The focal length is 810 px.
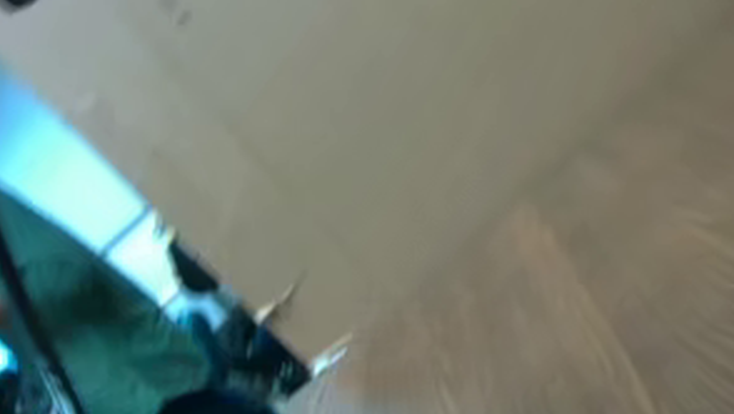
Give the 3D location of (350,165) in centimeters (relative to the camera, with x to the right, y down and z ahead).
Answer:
(-1.6, -5.2, 105.7)

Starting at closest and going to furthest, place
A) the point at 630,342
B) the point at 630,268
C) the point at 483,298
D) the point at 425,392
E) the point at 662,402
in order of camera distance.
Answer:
1. the point at 662,402
2. the point at 630,342
3. the point at 630,268
4. the point at 425,392
5. the point at 483,298

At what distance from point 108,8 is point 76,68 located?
83 mm

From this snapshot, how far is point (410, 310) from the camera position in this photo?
99.8 centimetres

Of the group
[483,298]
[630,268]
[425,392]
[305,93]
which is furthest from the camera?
[305,93]

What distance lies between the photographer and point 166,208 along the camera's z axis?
3.557ft

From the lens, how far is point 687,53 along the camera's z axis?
1003mm

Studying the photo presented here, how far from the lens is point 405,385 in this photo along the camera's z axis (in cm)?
83.3

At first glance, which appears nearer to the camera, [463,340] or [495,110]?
[463,340]

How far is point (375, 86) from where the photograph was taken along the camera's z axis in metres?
1.026

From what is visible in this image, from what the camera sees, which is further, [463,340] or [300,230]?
[300,230]

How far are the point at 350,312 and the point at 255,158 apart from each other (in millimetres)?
242

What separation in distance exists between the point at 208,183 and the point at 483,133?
352mm

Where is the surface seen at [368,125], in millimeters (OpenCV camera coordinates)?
(6, -101, 1041)

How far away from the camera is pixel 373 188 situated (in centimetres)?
106.4

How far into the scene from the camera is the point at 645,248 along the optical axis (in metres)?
0.691

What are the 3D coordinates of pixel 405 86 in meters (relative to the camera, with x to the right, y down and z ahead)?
(0.052, -0.150, 1.025)

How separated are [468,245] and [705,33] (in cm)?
41.0

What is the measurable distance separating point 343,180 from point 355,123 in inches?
3.01

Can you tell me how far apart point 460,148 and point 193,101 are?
331 millimetres

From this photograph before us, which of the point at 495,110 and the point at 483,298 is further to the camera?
the point at 495,110

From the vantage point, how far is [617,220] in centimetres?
77.5

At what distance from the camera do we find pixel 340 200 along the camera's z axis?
42.15 inches
